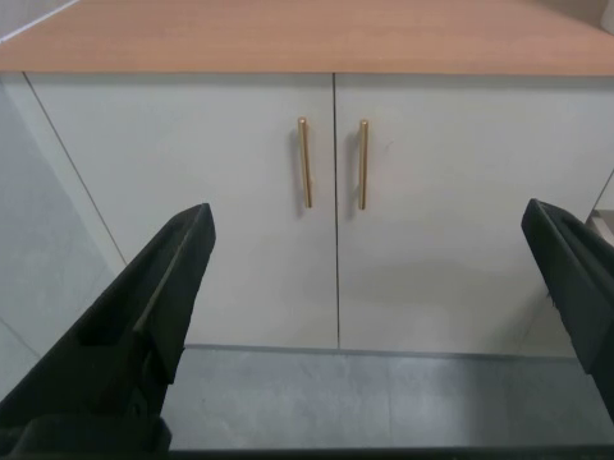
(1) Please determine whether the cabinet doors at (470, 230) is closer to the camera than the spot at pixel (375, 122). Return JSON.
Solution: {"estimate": false}
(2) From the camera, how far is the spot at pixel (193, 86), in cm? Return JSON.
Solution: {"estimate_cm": 56.6}
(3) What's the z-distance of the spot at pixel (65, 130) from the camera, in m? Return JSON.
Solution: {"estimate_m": 0.637}
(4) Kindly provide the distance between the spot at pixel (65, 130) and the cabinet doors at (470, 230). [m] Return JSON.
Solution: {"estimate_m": 0.656}
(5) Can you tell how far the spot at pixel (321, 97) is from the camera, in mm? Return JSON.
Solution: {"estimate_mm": 560}
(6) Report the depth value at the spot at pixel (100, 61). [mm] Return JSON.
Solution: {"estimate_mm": 551}
